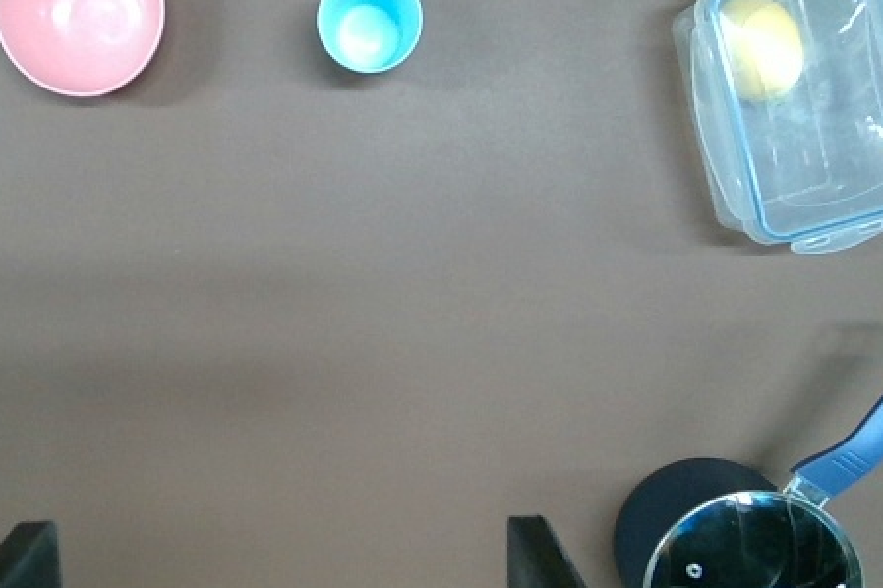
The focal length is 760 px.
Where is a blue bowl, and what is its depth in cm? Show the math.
Position in the image: (368, 20)
Edges: (317, 20), (421, 20)
Size in pixels = 421 - 317 = 104 px
Real size ~ 8.1 cm
Distance = focal length * real size / size in pixels = 760 * 8.1 / 104 = 59.2 cm
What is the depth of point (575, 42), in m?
0.633
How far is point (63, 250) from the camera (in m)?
0.664
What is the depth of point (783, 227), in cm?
58.3
